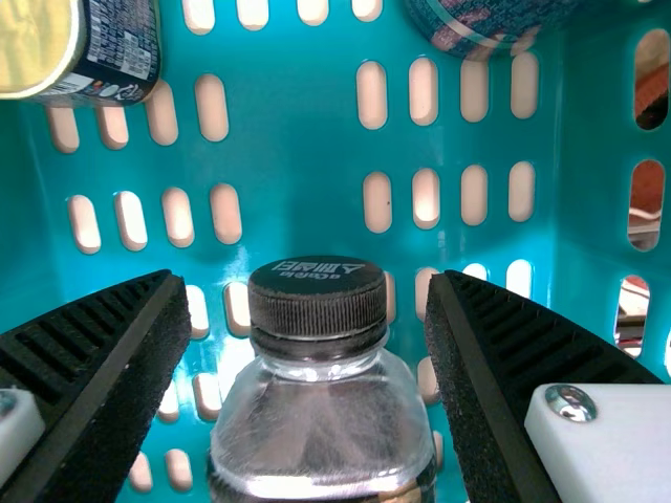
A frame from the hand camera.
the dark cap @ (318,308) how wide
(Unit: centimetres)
3.7

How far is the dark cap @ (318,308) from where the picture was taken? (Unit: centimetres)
10.1

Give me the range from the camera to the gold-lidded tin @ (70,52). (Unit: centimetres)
9.2

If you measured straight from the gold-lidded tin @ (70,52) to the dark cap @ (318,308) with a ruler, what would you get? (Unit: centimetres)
8.2

